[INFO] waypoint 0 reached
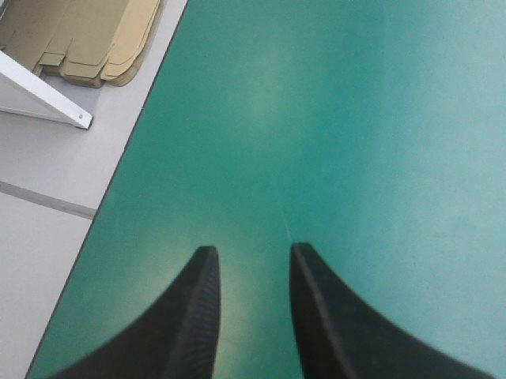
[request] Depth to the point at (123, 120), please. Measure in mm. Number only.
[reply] 344
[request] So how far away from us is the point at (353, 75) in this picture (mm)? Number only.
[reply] 286
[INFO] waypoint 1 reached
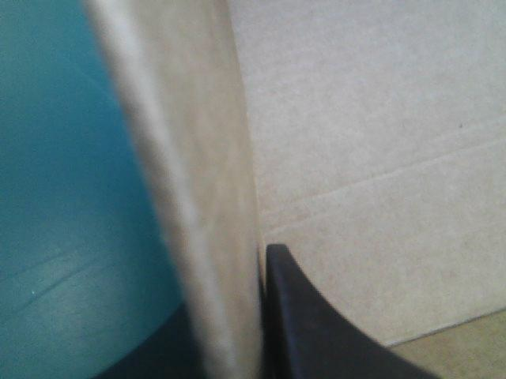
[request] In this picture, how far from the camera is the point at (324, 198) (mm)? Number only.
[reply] 209
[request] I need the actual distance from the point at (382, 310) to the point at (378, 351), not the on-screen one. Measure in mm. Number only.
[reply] 162
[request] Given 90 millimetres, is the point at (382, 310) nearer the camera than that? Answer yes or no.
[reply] No
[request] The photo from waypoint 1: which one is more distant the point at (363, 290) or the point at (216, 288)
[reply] point at (363, 290)
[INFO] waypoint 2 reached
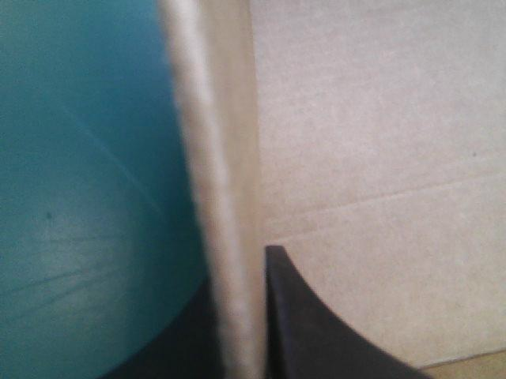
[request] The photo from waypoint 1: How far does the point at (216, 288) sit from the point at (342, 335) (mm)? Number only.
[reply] 31
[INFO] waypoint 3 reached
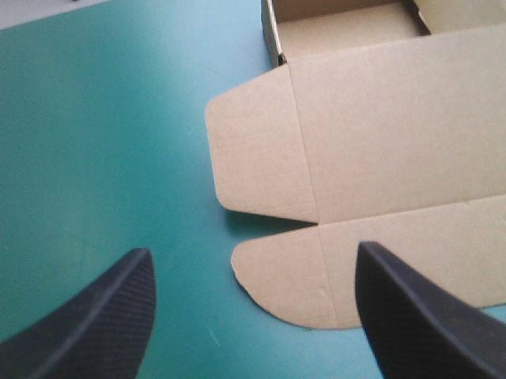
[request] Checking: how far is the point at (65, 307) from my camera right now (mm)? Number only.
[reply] 86
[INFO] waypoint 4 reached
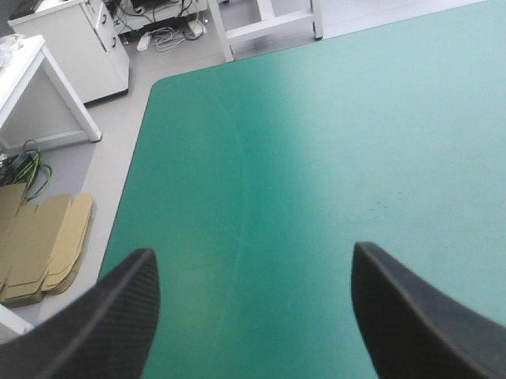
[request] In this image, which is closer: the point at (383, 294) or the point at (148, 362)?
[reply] point at (383, 294)
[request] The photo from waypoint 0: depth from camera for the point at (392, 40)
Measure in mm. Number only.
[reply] 285
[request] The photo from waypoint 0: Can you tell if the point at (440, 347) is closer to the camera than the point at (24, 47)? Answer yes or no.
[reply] Yes
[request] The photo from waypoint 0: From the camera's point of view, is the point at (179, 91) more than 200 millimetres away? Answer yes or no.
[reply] Yes
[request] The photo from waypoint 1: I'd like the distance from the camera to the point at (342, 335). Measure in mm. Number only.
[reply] 70
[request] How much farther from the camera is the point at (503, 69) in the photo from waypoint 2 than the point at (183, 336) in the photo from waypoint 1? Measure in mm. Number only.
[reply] 81
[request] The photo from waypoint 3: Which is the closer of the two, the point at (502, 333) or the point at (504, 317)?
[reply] point at (502, 333)
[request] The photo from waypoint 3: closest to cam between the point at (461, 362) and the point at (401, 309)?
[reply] point at (461, 362)
